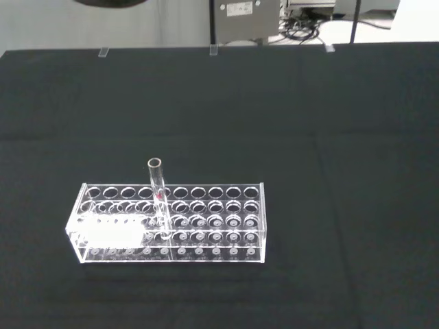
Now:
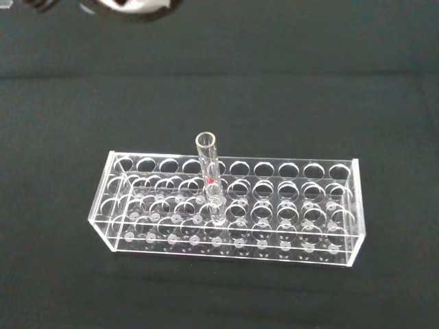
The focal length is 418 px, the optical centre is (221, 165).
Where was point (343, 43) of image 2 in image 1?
[260, 112]
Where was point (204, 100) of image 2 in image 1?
[156, 152]
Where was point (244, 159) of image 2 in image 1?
[184, 185]
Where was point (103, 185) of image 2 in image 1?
[77, 207]
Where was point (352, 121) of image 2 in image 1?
[266, 165]
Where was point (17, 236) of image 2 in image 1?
[2, 256]
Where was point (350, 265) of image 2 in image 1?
[263, 261]
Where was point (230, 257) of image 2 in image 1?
[174, 261]
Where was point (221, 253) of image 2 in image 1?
[168, 257]
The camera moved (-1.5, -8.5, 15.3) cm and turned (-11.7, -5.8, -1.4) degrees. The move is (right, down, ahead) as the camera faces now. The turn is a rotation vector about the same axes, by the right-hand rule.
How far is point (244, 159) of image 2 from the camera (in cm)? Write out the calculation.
Same point in image 1: (184, 185)
Lens distortion: small
Without the rotation = (184, 185) rotated by (11.7, 5.8, 1.4) degrees = (227, 99)
Disparity in y = 99 − 159 = -60 px
Pixels from centre = 99 − 165 = -66 px
Depth = (focal length × move down − pixels from centre × move ahead) / disparity = (418 × (-8.5) − (-66) × 15.3) / (-60) = (-3553 − (-1009.8)) / (-60) = -2543.2 / (-60) = 42.4 cm
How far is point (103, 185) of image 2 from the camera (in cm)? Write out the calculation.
Same point in image 1: (77, 207)
Lens distortion: small
Without the rotation = (77, 207) rotated by (11.7, 5.8, 1.4) degrees = (123, 118)
Disparity in y = 118 − 185 = -67 px
Pixels from centre = 118 − 165 = -47 px
Depth = (focal length × move down − pixels from centre × move ahead) / disparity = (418 × (-8.5) − (-47) × 15.3) / (-67) = (-3553 − (-719.1)) / (-67) = -2833.9 / (-67) = 42.3 cm
